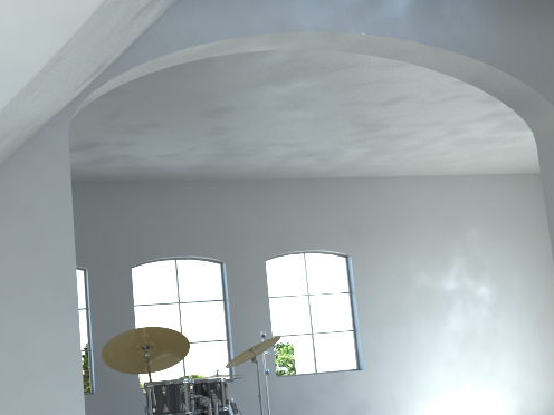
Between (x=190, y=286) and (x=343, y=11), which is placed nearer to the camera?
(x=343, y=11)

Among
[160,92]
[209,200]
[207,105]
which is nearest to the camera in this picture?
[160,92]

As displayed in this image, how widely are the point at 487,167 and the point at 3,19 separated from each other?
864cm

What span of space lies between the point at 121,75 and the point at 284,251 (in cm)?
588

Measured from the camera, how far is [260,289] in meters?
9.94

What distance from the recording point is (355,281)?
10.3m

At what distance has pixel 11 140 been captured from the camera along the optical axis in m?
3.58

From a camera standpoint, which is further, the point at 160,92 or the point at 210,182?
the point at 210,182

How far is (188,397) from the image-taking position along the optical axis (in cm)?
714

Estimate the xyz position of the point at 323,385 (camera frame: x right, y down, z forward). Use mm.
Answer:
(459, 1785, 10004)

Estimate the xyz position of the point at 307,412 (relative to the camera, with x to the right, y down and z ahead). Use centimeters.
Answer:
(30, 203, 989)

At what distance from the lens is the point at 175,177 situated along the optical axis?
9.66 meters

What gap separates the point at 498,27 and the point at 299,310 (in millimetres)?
5466

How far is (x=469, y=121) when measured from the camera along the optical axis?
847 centimetres

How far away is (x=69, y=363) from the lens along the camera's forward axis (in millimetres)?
4049

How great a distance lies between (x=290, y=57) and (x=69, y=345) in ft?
9.17

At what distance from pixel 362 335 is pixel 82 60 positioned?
24.0 feet

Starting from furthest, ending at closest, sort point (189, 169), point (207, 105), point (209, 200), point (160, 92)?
point (209, 200), point (189, 169), point (207, 105), point (160, 92)

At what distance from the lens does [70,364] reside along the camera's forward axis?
405 centimetres

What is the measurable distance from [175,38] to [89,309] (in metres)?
5.26

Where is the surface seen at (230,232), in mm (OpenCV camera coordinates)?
(-468, 252, 9931)

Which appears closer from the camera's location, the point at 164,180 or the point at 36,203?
the point at 36,203

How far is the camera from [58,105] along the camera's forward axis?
12.9ft
